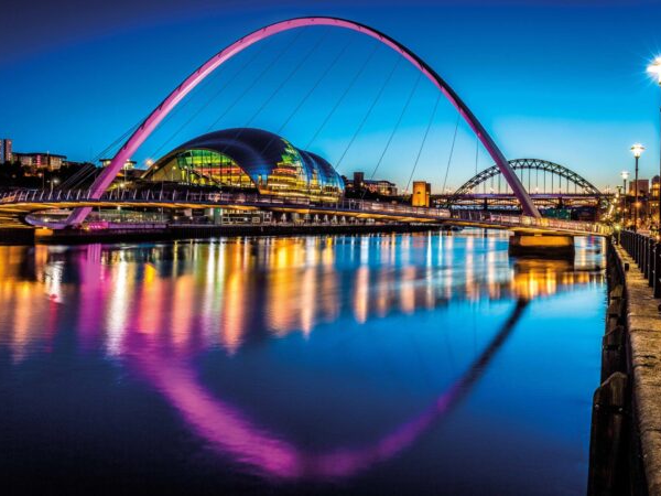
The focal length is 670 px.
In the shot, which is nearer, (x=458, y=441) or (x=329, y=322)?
(x=458, y=441)

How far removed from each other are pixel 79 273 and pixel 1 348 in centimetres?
2167

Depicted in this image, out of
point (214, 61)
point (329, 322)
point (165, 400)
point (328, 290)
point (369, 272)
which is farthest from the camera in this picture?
point (214, 61)

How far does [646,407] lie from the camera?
15.7ft

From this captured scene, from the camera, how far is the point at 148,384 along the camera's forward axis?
39.6ft

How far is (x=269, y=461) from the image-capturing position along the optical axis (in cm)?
813

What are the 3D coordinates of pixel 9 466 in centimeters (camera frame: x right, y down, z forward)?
(-368, 251, 789)

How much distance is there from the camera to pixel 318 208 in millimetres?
46205

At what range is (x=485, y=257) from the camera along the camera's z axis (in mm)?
56301

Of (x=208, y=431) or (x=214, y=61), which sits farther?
(x=214, y=61)

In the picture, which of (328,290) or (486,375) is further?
(328,290)

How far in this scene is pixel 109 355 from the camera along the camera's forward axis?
14.9 metres

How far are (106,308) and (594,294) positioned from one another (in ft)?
63.3

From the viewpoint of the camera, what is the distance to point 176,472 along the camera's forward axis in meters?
7.76

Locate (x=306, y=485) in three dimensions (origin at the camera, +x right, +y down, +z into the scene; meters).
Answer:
(-0.26, 2.62, 7.40)

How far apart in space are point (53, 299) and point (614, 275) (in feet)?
73.5

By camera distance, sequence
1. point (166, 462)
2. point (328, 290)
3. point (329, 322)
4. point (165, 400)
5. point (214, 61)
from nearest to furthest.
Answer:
1. point (166, 462)
2. point (165, 400)
3. point (329, 322)
4. point (328, 290)
5. point (214, 61)

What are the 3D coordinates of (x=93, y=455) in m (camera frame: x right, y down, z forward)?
(-2.85, 2.50, 8.23)

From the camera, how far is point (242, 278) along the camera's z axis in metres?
34.5

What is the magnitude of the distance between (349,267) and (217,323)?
954 inches

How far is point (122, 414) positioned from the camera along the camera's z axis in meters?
10.1

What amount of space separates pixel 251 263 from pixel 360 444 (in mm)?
36329

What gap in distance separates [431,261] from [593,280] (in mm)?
17294
